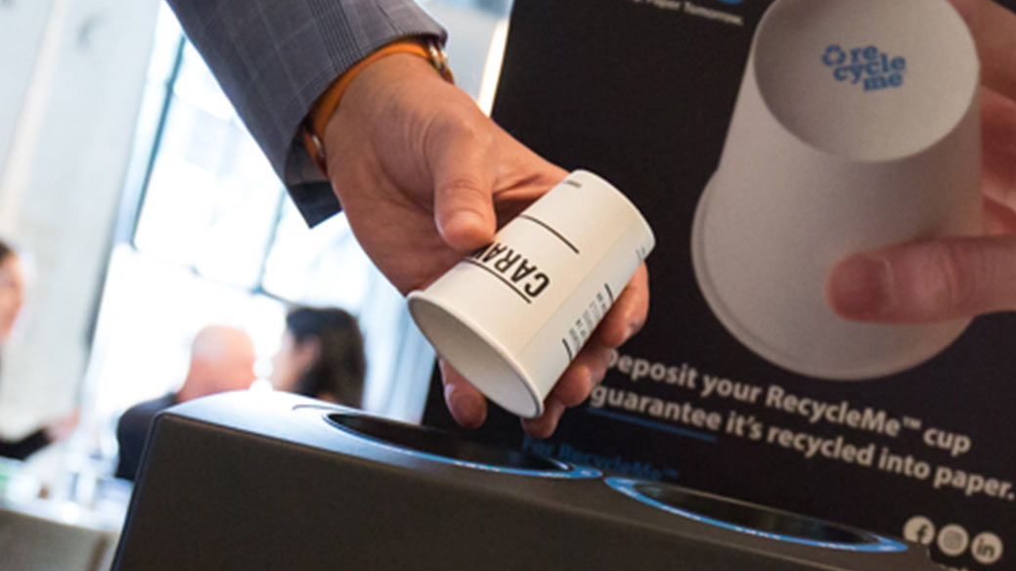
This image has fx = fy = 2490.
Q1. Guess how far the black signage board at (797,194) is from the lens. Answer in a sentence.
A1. The black signage board at (797,194) appears at a camera distance of 4.2 feet.

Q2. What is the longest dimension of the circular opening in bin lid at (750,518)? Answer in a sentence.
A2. The length of the circular opening in bin lid at (750,518) is about 0.5 feet.

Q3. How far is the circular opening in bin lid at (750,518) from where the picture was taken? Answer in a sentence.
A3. The camera is separated from the circular opening in bin lid at (750,518) by 3.8 feet.

